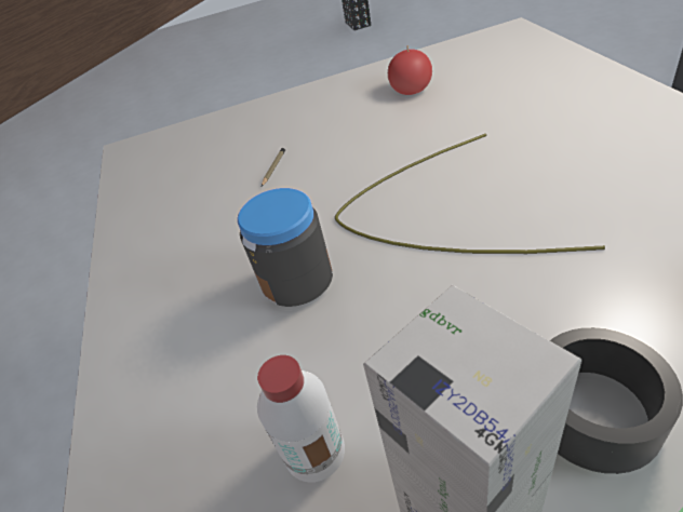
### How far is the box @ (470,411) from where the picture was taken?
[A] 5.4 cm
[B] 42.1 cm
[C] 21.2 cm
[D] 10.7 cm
[C] 21.2 cm

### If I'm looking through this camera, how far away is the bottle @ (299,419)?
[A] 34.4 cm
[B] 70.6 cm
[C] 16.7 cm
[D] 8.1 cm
[A] 34.4 cm

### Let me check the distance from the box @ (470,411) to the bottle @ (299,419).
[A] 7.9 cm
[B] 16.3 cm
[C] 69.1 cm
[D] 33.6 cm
[B] 16.3 cm

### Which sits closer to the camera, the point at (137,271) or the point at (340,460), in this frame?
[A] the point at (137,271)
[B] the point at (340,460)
[B] the point at (340,460)

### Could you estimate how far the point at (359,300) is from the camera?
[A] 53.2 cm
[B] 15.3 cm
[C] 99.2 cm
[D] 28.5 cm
[A] 53.2 cm

